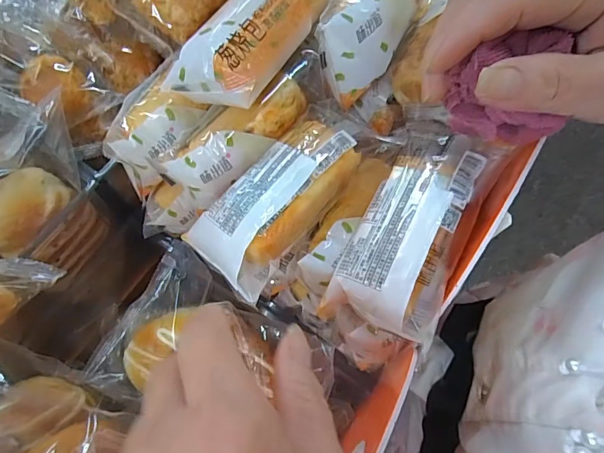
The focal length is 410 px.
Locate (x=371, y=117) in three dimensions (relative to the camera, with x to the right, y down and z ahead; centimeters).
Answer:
(5.3, -8.4, 32.1)

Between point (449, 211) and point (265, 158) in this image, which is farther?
point (265, 158)

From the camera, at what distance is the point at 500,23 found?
175 millimetres

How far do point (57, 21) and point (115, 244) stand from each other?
174 millimetres

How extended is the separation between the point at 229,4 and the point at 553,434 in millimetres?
291

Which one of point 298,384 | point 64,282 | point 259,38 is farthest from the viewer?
point 64,282

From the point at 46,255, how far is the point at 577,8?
0.339 m

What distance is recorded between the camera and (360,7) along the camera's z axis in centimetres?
25.5

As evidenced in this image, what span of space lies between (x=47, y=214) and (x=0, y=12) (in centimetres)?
13.2

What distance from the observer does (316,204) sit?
26.3cm

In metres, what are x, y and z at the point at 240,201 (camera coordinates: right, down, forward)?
(-0.038, -0.015, 0.249)

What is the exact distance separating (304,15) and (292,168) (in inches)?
3.98

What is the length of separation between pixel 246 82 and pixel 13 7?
16.6cm

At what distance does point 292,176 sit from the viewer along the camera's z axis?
0.802 ft

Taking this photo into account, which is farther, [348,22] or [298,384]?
[348,22]

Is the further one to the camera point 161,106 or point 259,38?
point 161,106

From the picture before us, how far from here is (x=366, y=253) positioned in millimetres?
237

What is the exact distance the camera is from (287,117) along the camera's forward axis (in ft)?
0.909

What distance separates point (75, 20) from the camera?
0.267 meters

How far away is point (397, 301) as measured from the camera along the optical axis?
223 mm

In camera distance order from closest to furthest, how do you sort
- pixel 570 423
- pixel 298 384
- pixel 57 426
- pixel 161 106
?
pixel 298 384 → pixel 570 423 → pixel 161 106 → pixel 57 426

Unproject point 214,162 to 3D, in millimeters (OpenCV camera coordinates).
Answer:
(-55, -40, 256)

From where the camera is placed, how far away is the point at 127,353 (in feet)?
1.057
